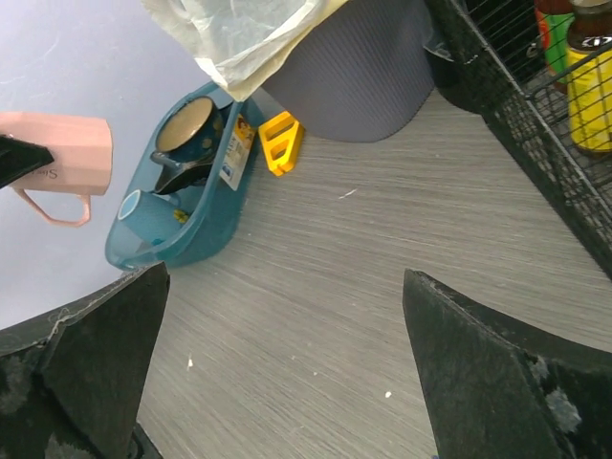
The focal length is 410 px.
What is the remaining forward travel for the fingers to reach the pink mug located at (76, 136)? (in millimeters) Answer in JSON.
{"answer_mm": 252}
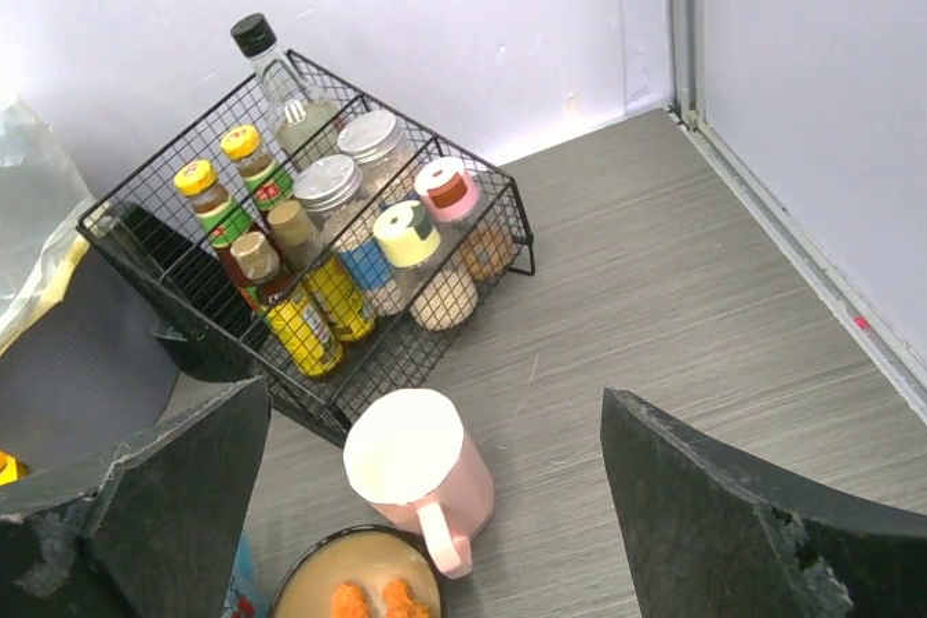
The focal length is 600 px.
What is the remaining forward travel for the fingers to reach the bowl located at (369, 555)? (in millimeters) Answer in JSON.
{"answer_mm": 63}
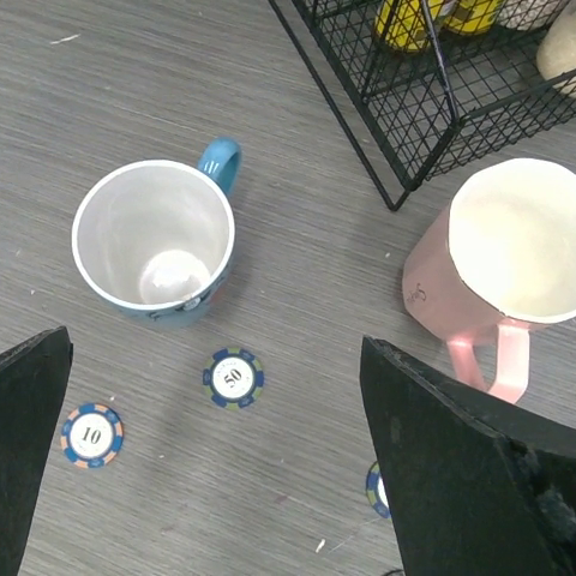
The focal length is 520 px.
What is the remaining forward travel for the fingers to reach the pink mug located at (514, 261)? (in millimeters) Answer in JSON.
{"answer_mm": 104}
